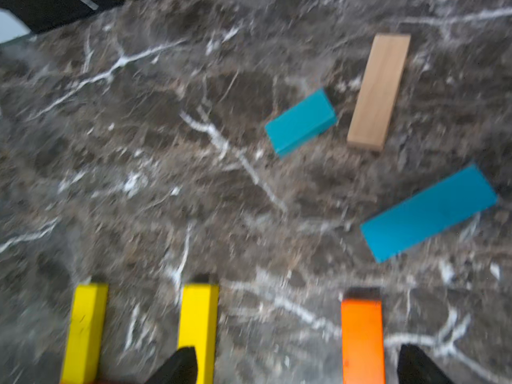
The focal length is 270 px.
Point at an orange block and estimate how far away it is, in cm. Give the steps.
Position in the image: (364, 366)
Edge pixels: (342, 362), (385, 361)
Apparent span = √((385 - 342)² + (362 - 361)²) = 43 px
Actual span ≈ 2.9 cm
Distance from the camera = focal length · actual span / apparent span = 270 · 2.9 / 43 = 18.2 cm
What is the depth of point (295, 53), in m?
0.270
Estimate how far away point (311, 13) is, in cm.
27.2
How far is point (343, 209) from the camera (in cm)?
22.9
